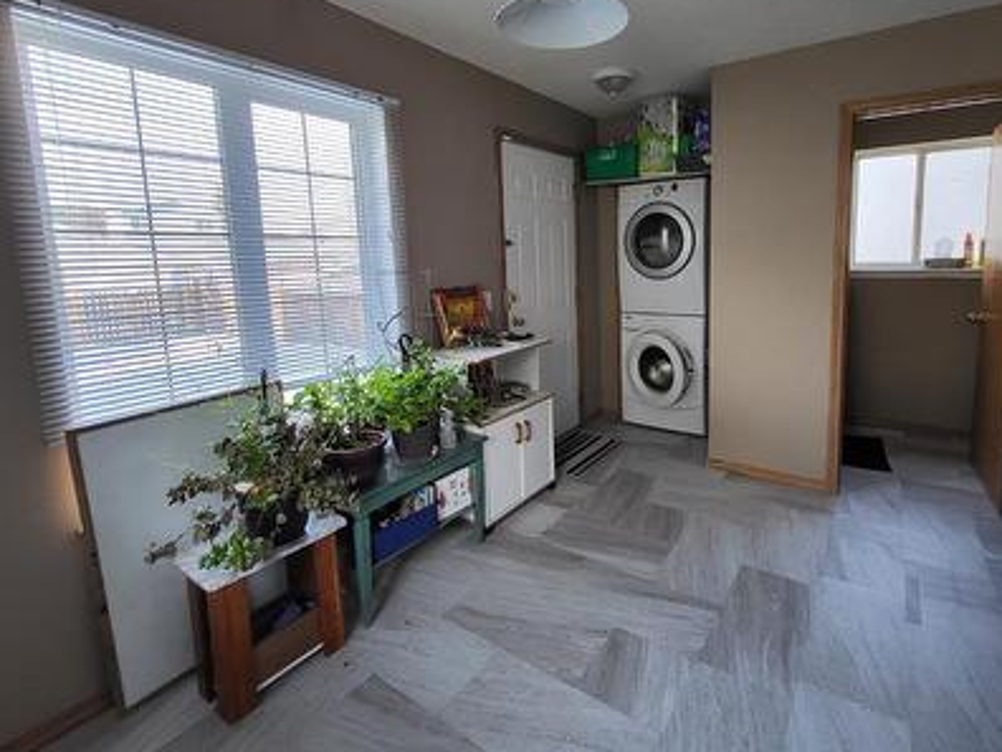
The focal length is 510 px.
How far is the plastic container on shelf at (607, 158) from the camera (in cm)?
341.0
